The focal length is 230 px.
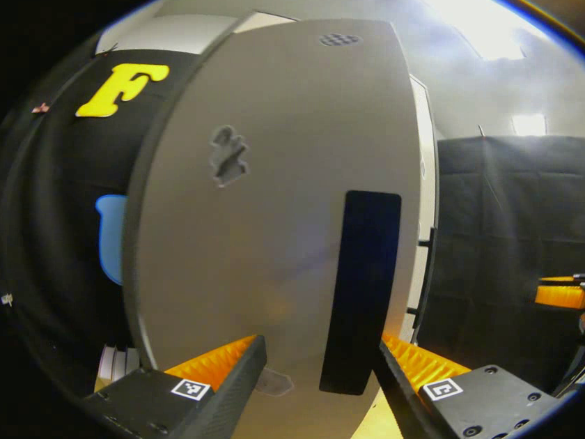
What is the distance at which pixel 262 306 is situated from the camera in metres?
0.152

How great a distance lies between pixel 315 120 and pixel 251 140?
0.178 feet

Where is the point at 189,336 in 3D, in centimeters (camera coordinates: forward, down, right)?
(16.4, 11.9, -10.0)

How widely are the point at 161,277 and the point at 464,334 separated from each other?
133.2 cm

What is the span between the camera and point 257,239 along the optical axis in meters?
0.159

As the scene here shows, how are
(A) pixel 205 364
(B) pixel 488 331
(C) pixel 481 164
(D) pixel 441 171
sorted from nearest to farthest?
(A) pixel 205 364
(B) pixel 488 331
(C) pixel 481 164
(D) pixel 441 171

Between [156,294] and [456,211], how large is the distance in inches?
51.82

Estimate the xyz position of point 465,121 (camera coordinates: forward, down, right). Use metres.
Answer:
(1.937, -1.499, 2.131)

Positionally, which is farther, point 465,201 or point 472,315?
point 465,201

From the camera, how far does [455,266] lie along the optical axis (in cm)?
93.5

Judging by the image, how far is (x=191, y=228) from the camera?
0.566 feet

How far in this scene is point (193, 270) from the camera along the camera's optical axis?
6.62 inches

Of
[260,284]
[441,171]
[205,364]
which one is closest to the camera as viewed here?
[205,364]

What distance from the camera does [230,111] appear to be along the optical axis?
178mm

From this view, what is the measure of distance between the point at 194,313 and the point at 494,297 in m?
1.258

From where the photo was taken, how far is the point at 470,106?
5.358ft

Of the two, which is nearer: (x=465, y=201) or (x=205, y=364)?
(x=205, y=364)

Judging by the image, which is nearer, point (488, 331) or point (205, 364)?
point (205, 364)

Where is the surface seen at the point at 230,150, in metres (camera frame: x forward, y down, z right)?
(0.173, -0.065, -0.053)

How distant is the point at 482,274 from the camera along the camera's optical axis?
0.792m

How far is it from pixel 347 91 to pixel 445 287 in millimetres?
1239

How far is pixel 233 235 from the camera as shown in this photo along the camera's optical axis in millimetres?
163

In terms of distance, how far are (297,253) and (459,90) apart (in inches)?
109.58
